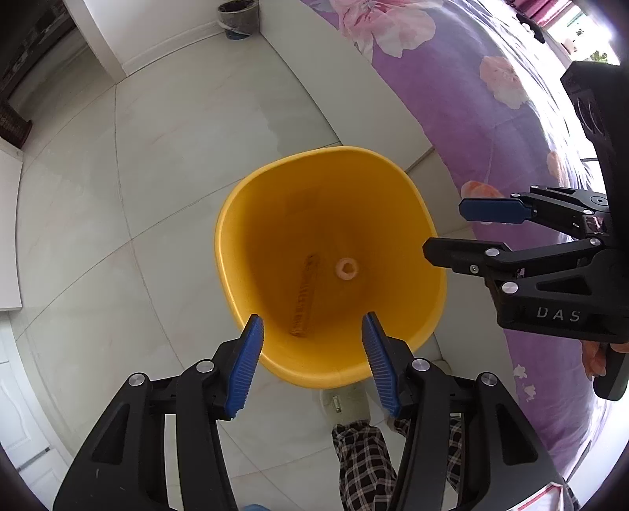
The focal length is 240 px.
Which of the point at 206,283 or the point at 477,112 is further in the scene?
the point at 206,283

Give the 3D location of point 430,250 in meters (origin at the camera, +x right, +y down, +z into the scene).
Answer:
(0.069, -0.005, 0.131)

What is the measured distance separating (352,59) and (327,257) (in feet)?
1.382

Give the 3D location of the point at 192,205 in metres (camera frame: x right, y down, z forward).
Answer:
(-0.317, -0.140, 0.565)

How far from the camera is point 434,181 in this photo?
0.384 metres

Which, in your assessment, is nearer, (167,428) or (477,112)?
(477,112)

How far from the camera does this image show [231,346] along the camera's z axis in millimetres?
93

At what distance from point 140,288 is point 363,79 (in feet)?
2.404

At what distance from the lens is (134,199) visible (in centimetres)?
54.2

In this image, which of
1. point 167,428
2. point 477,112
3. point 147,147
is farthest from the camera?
point 147,147

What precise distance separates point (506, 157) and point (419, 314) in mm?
203

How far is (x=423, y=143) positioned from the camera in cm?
35.2

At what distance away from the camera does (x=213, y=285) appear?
0.553 metres

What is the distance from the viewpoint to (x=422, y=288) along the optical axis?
0.250m

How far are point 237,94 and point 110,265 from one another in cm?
65.1

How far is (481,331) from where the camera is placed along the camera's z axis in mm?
409

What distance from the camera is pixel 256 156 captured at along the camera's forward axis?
1.966 ft
